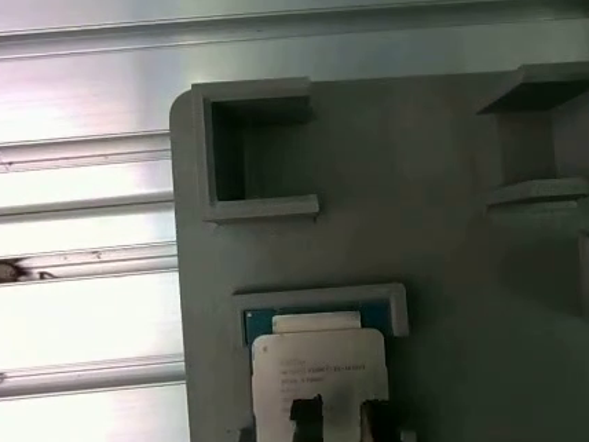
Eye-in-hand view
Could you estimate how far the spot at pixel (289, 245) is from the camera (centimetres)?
Estimated at 18.9 cm.
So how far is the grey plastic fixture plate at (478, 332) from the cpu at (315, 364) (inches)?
It comes to 2.4 in.
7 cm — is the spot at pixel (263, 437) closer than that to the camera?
Nope
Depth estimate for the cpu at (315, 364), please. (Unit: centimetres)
About 17.4 cm from the camera.
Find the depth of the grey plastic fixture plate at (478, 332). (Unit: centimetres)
18.9 cm, roughly.
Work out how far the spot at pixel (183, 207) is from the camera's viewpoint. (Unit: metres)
Close to 0.190 m.
